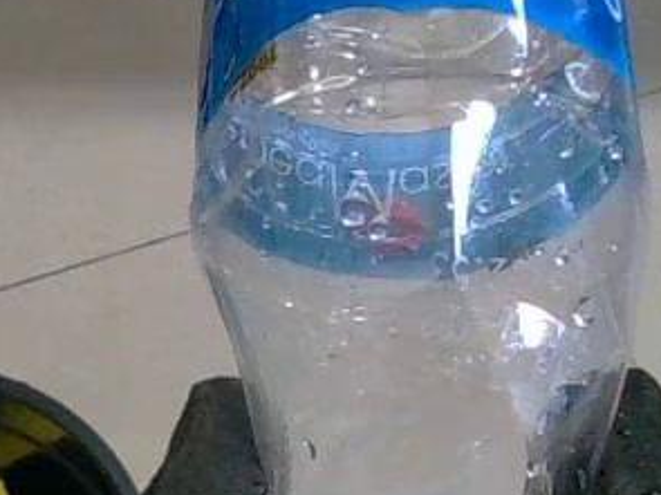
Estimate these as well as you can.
Estimate depth: the point at (10, 5). (in m)

Approximately 0.891 m.

Along the viewing direction, how far away is the point at (12, 475), in m?

Somewhere near 0.557 m.

Let me know the depth of the point at (554, 332). (in m)

Around 0.076 m.

Depth to the point at (236, 489), please. (in m)

Its depth is about 0.072 m.

Depth to the point at (435, 70), please. (in m)

Maybe 0.080 m.

What is the distance between the camera and the point at (442, 7), in m?

It's about 0.081 m away.

Depth to the point at (563, 160), please. (in m)

The depth is 0.080 m.

Estimate how far the point at (10, 5) lies from the point at (554, 332) in the physical scene. (in m)

Approximately 0.906 m.

